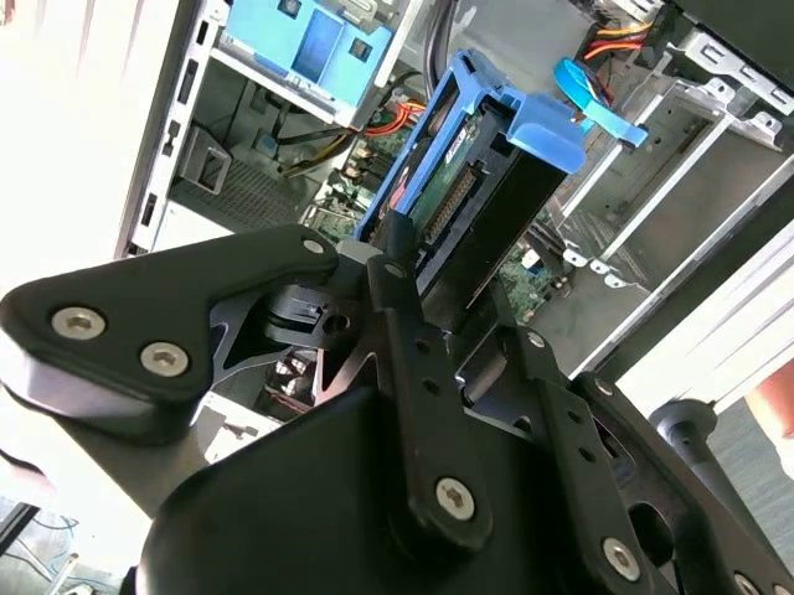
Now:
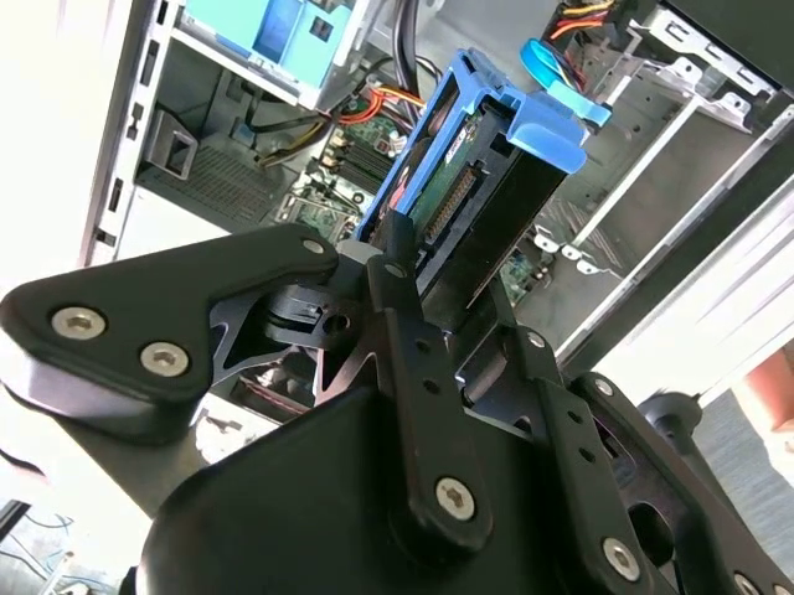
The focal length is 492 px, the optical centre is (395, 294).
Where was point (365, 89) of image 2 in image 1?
[390, 103]
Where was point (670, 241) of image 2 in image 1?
[699, 256]
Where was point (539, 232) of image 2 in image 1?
[567, 247]
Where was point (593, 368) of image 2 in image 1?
[619, 379]
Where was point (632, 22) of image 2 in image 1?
[668, 45]
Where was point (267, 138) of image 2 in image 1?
[290, 149]
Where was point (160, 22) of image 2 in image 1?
[200, 42]
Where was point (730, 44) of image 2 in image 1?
[764, 65]
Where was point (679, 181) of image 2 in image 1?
[703, 195]
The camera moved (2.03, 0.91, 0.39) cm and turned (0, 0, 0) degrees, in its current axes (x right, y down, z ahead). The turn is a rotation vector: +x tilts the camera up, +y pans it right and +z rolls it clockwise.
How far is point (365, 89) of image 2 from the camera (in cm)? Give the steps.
In image 1: (390, 103)
Lens distortion: small
Corrected for the turn = (390, 103) rotated by (0, 0, 0) degrees = (390, 103)
Parallax in x = 390 - 365 = 25 px
Pixels from centre = 390 - 395 = -5 px
Depth = (focal length × move right - pixels from centre × move ahead) / parallax = (492 × 2.03 - (-5) × 0.39) / 25 = (998.76 - (-1.95)) / 25 = 1000.71 / 25 = 40.0 cm
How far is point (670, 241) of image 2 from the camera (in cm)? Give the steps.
In image 1: (699, 256)
Lens distortion: small
Corrected for the turn = (699, 256) rotated by (0, 0, 0) degrees = (699, 256)
Parallax in x = 699 - 670 = 29 px
Pixels from centre = 699 - 395 = 304 px
Depth = (focal length × move right - pixels from centre × move ahead) / parallax = (492 × 2.03 - 304 × 0.39) / 29 = (998.76 - 118.56) / 29 = 880.2 / 29 = 30.4 cm
